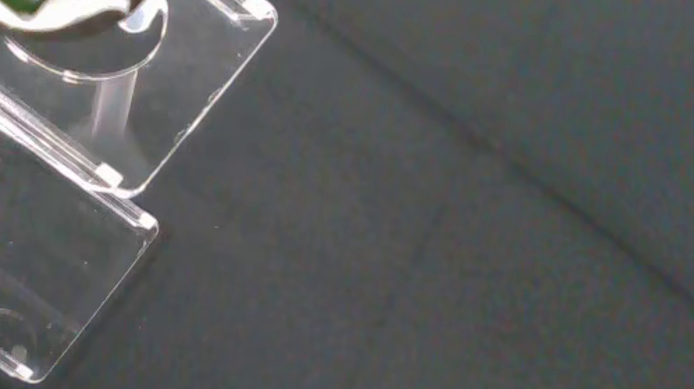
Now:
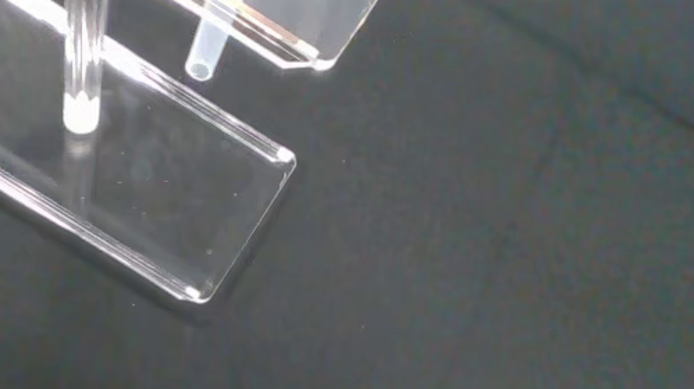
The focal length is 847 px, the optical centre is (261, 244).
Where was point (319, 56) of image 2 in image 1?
[121, 183]
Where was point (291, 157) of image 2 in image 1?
[153, 224]
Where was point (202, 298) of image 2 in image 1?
[35, 378]
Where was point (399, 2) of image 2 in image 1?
[290, 58]
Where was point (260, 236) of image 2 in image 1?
[112, 308]
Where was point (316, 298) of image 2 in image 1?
[167, 379]
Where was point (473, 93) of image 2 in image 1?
[358, 162]
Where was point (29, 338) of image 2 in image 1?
out of view
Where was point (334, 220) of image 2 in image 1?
[196, 293]
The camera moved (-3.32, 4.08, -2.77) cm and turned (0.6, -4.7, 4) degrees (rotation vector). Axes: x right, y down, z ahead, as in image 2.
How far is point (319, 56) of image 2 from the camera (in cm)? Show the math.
Match in image 1: (121, 183)
Lens distortion: small
Without the rotation = (121, 183) rotated by (-0.6, 4.7, -4) degrees = (188, 200)
Shift in y = 200 − 56 = 144 px
Pixels from centre = 200 − 244 = -44 px
Depth = (focal length × move down − pixels from centre × move ahead) ÷ shift = (847 × 4.08 − (-44) × (-2.77)) ÷ 144 = (3455.76 − 121.88) ÷ 144 = 3333.88 ÷ 144 = 23.2 cm
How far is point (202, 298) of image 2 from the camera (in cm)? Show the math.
Match in image 1: (35, 378)
Lens distortion: small
Without the rotation = (35, 378) rotated by (-0.6, 4.7, -4) degrees = (118, 397)
Shift in y = 397 − 298 = 99 px
Pixels from centre = 397 − 244 = 153 px
Depth = (focal length × move down − pixels from centre × move ahead) ÷ shift = (847 × 4.08 − 153 × (-2.77)) ÷ 99 = (3455.76 − (-423.81)) ÷ 99 = 3879.57 ÷ 99 = 39.2 cm
